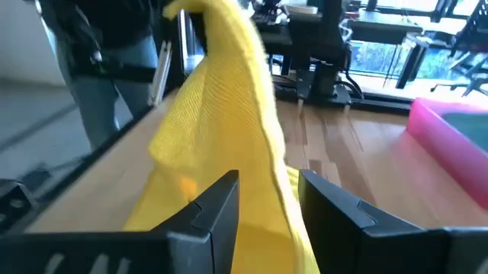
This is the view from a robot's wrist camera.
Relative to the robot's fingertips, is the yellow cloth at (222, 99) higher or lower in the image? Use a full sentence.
The yellow cloth at (222, 99) is higher in the image.

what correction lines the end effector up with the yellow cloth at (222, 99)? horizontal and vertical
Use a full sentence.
The in-plane displacement between the gripper axis and the yellow cloth at (222, 99) amounts to 2.5 cm left and 2.6 cm up.

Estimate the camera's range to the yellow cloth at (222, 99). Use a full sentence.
The estimated depth of the yellow cloth at (222, 99) from the camera is 14.1 cm.

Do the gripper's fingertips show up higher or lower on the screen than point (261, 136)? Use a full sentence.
In the picture, the gripper's fingertips appear lower than point (261, 136).

